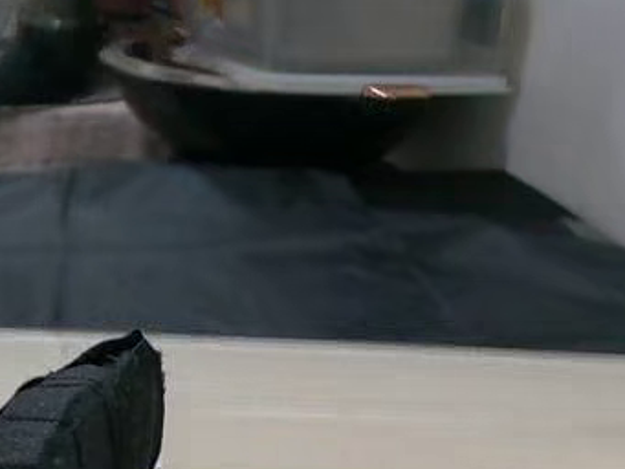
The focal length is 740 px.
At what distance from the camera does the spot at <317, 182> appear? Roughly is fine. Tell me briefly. Depth: 697 mm.
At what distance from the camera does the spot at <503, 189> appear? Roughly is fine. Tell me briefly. Depth: 725 mm.
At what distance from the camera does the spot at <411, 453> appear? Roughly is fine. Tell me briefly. Depth: 290 mm.
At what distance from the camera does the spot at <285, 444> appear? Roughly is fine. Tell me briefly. Depth: 290 mm.
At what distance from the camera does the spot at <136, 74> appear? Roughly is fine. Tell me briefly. Depth: 761 mm.
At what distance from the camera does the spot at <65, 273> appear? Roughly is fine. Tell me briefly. Depth: 478 mm.
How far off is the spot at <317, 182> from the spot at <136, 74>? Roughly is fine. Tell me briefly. Best guess: 223 mm.
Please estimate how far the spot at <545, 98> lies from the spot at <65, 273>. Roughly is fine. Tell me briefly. Looks like 491 mm.
